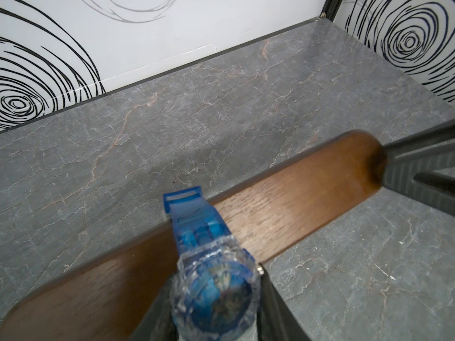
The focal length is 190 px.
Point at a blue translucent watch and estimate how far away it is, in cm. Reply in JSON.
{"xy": [215, 291], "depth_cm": 7.0}
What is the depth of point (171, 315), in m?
0.068
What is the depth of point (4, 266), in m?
0.243
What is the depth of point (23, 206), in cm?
27.7
